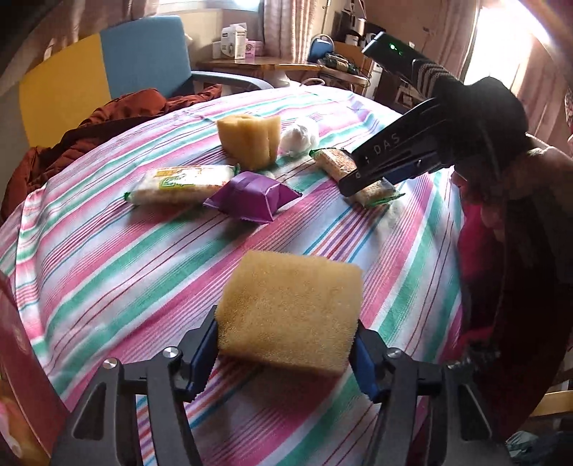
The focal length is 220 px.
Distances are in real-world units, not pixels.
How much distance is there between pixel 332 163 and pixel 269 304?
18.2 centimetres

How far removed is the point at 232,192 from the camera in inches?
6.24

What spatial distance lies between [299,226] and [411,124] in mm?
118

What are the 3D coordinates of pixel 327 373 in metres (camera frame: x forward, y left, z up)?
(0.087, -0.021, -0.055)

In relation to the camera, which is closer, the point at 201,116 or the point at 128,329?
the point at 128,329

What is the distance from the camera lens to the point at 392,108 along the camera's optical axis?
6.518ft

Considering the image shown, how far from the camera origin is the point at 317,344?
0.09 meters

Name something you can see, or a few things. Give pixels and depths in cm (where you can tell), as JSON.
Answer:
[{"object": "purple packet", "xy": [253, 197], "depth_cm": 15.5}, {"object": "crumpled white plastic bag", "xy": [299, 136], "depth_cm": 23.2}, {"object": "dark red box", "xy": [22, 358]}, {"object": "rust-coloured jacket", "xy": [107, 118]}, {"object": "striped tablecloth", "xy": [107, 258], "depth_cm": 14.1}, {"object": "yellow sponge", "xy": [290, 308], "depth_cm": 10.0}]

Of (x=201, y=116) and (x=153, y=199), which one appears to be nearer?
(x=153, y=199)

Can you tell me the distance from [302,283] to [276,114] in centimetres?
35.3

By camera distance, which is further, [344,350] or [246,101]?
[246,101]

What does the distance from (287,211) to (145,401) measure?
0.18 m

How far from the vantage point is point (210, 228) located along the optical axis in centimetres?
17.1

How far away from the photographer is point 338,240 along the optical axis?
0.577ft

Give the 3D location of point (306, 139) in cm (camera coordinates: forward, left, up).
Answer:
(23.5, -3.0, 12.9)

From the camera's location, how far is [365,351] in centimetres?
7.9

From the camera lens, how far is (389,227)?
192 mm

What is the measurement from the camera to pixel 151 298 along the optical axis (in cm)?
12.8
